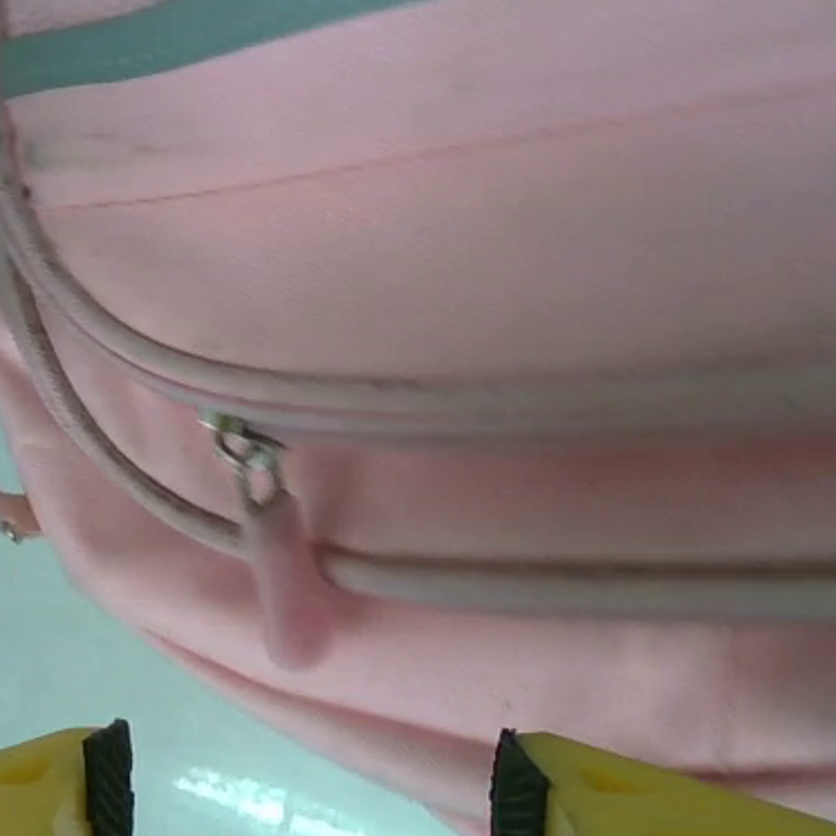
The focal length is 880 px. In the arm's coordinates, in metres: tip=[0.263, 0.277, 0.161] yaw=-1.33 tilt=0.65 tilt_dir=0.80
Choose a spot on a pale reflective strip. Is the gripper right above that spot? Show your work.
Pale reflective strip: pixel (328, 1)
Where the gripper would land: (422, 697)
Offset right in the image ≈ -0.004 m
Offset up in the image ≈ 0.097 m
Image right, in the arm's axes = (cos(yaw), sin(yaw)) = (cos(-1.33), sin(-1.33)) = (0.238, -0.971)
Image up, in the arm's axes = (-sin(yaw), cos(yaw)) = (0.971, 0.238)
Move = offset right × image right + offset up × image up = -0.004 × (0.238, -0.971) + 0.097 × (0.971, 0.238) = (0.093, 0.027) m
Target = tip + move = (0.263, 0.277) + (0.093, 0.027) = (0.356, 0.304) m
Length of the move = √(0.093² + 0.027²) = 0.097 m
Lined up (within 0.02 m)? 0.097 ≥ 0.02, so no
